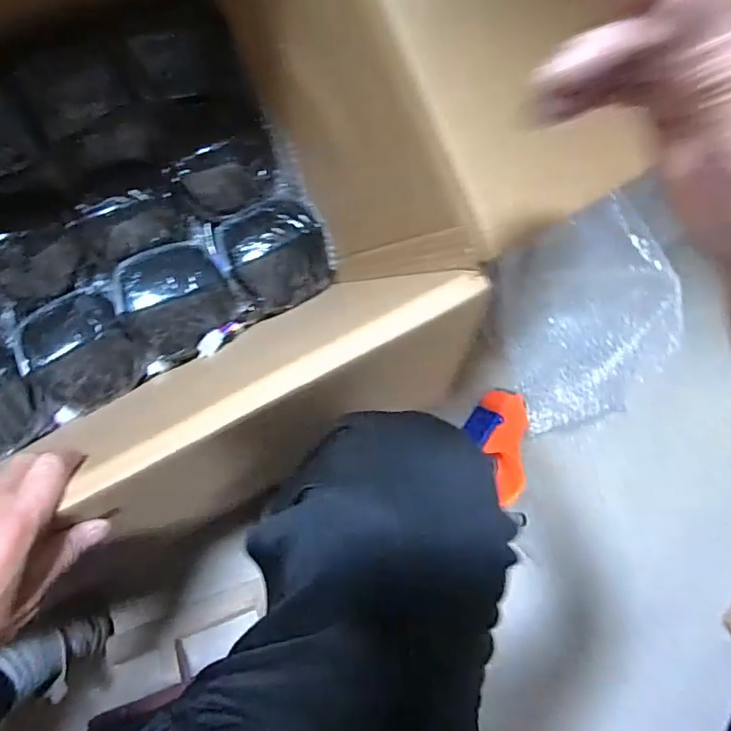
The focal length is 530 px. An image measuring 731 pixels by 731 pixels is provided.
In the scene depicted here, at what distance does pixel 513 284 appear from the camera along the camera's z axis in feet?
2.590

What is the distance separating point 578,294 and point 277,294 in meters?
0.435

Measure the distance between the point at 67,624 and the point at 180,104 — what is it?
632 millimetres

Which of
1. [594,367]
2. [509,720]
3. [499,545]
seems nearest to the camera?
[499,545]

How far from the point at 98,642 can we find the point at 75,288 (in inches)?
17.89

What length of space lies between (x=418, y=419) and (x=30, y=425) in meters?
0.492

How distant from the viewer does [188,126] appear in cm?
60.1

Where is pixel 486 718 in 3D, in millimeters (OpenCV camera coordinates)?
(158, 489, 822)

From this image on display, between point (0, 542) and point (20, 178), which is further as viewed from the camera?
point (20, 178)

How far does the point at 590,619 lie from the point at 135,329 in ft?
2.568

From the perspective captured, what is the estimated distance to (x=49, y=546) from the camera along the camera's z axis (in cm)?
31.1

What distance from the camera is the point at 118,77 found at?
0.528m

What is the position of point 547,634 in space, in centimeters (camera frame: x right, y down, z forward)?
(25.6, 38.8, 86.5)

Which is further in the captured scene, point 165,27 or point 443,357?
point 443,357

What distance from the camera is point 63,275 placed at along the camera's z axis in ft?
1.825

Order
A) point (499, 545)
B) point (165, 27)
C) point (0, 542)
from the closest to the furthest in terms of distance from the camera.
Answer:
point (0, 542), point (499, 545), point (165, 27)

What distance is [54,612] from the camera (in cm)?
58.8

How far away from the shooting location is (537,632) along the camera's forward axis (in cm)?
86.4

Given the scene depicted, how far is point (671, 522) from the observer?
93.6cm

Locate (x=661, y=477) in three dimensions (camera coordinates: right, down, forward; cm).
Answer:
(45.2, 16.7, 93.0)

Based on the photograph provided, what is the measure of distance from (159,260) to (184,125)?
17.0 cm

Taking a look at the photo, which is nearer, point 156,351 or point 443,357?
point 156,351

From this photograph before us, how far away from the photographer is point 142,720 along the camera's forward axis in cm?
47.1
